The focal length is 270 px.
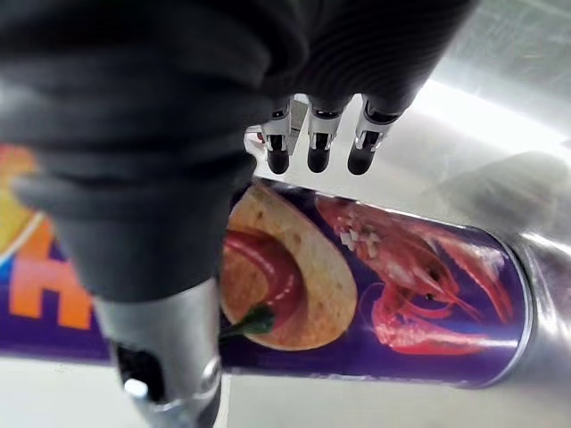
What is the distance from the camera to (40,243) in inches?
3.08

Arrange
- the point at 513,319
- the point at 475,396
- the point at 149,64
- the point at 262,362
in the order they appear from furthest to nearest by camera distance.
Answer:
the point at 475,396
the point at 513,319
the point at 262,362
the point at 149,64

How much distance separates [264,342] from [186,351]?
3.1 cm

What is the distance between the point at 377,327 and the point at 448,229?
0.209 ft

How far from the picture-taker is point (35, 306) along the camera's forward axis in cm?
7.6

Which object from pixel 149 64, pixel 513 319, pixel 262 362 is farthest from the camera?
pixel 513 319

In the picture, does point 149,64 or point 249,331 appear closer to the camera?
point 149,64

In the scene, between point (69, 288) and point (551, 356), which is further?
point (551, 356)

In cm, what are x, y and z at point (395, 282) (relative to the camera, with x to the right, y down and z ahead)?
(4.8, 2.3, 10.9)

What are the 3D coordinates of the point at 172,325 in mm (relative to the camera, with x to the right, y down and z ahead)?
(-25, 23, 63)

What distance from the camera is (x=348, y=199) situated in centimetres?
12.0

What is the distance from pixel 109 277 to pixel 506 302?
157mm

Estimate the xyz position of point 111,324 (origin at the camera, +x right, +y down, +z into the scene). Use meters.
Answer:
(-0.038, 0.023, 0.062)

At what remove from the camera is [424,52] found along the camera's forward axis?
7.0 cm

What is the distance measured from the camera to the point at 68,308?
3.09 inches

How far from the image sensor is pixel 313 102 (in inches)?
4.75

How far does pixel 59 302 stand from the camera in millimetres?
78

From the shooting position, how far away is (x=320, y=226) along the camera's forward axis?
10.6 centimetres

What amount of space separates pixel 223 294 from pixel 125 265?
0.039 meters

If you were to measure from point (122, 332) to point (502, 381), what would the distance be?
0.168 metres

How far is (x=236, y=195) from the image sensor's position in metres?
0.095

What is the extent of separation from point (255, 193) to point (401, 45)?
0.201 ft

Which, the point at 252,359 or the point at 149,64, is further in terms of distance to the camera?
the point at 252,359
